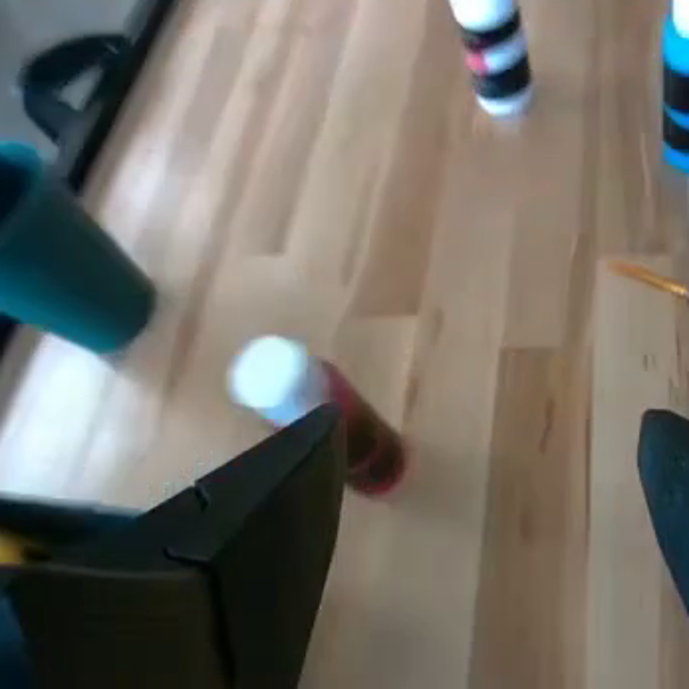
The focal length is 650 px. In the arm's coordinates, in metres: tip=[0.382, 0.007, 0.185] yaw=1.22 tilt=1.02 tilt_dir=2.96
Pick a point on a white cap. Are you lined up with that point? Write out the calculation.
White cap: pixel (273, 376)
Where the gripper would land, going straight down: (585, 650)
Gap right in the image ≈ -0.084 m
Gap up in the image ≈ 0.068 m
Image right, in the arm's axes = (cos(yaw), sin(yaw)) = (cos(1.22), sin(1.22)) = (0.344, 0.939)
Image up, in the arm's axes = (-sin(yaw), cos(yaw)) = (-0.939, 0.344)
Move = gap right × image right + gap up × image up = -0.084 × (0.344, 0.939) + 0.068 × (-0.939, 0.344) = (-0.093, -0.055) m
New position = tip + move = (0.382, 0.007) + (-0.093, -0.055) = (0.289, -0.048) m
Distance to move = √((-0.093)² + (-0.055)²) = 0.108 m
Lined up (within 0.02 m)? 0.108 ≥ 0.02, so no
